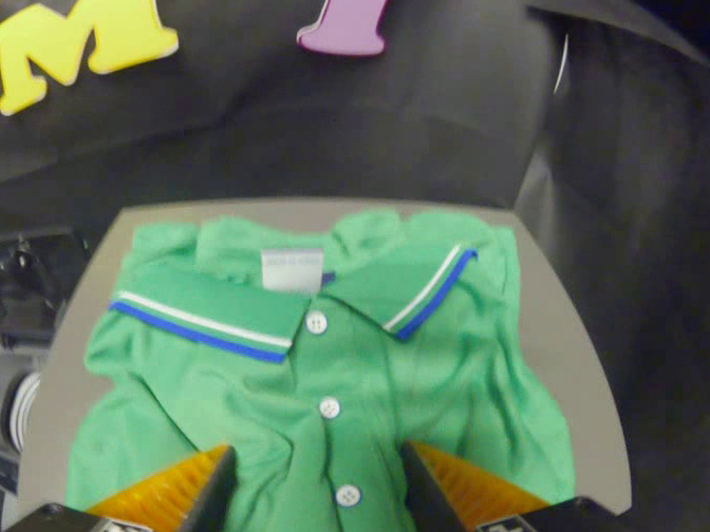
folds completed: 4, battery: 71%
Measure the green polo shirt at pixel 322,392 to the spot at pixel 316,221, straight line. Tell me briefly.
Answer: 148 mm or so.
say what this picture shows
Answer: A green collared shirt with white buttons lies on a grey board, with orange-tipped gripper fingers at the bottom of the frame.
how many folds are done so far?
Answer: 4 folds have been completed.
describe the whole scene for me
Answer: A small green shirt with blue and white stripes on its collar is spread on a grey board, surrounded by black sheeting. Part of a yellow letter M and a purple letter-like shape show along the top edge. Two blurry gripper fingers with orange ribbed pads reach in from the bottom.
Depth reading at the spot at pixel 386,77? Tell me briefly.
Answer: I'd say 489 mm.
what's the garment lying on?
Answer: a flat grey board
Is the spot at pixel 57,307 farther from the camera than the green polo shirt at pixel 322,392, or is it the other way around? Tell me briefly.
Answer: The spot at pixel 57,307, it's more distant.
